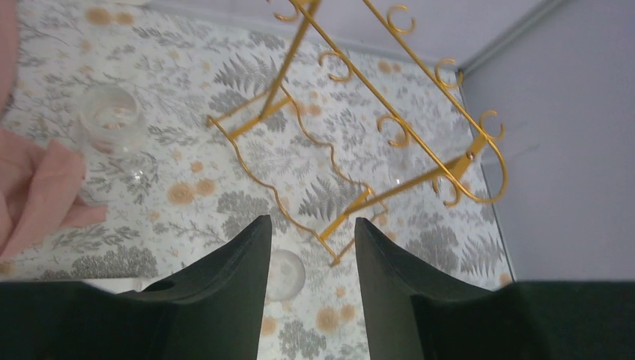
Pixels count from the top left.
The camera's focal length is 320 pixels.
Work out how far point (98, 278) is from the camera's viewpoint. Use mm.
It's roughly 445 mm from the lens.
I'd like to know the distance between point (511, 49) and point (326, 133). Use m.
That's roughly 0.574 m.
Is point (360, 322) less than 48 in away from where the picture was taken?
Yes.
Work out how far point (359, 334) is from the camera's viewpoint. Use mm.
Around 569 mm.
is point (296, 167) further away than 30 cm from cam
Yes.
